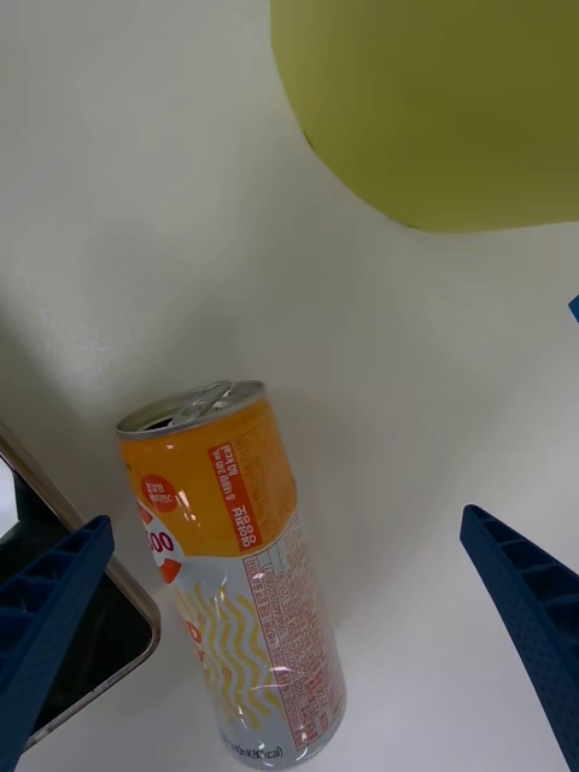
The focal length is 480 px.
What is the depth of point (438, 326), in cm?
20.8
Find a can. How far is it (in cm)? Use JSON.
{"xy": [216, 489], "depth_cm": 14.1}
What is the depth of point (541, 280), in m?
0.216
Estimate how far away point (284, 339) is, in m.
0.193
